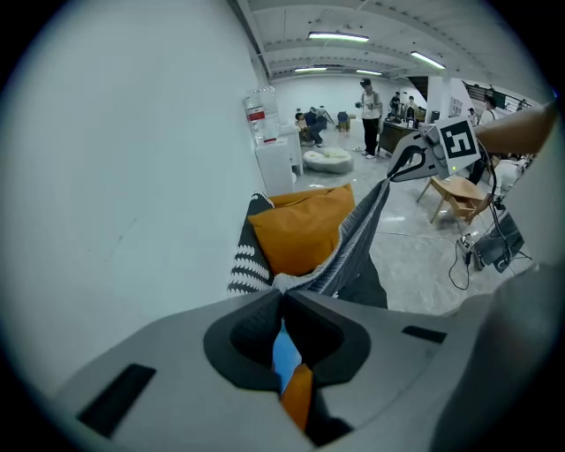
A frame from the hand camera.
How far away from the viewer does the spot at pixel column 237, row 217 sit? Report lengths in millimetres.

670 mm

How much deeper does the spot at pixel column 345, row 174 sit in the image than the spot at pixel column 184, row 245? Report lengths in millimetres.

1997 mm

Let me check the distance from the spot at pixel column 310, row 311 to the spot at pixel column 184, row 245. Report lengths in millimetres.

374 mm

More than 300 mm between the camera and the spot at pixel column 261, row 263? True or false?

True

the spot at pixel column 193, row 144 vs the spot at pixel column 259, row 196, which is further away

The spot at pixel column 259, row 196

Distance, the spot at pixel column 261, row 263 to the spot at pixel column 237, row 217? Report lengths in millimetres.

266 mm

